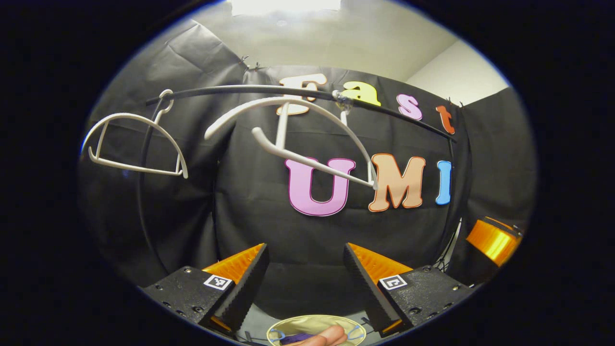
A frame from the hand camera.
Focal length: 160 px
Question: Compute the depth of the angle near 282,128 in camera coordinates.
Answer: 12.6 cm

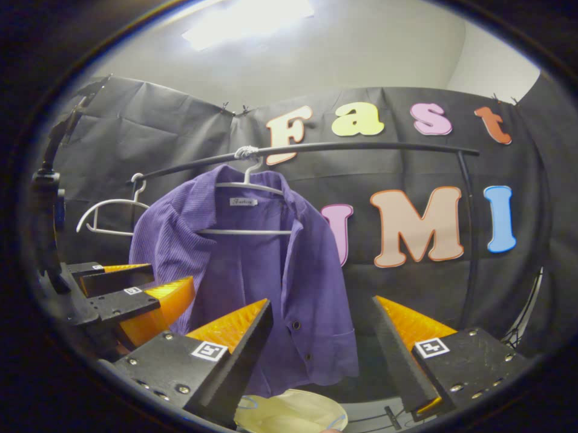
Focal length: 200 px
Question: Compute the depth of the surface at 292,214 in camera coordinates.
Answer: 39.4 cm

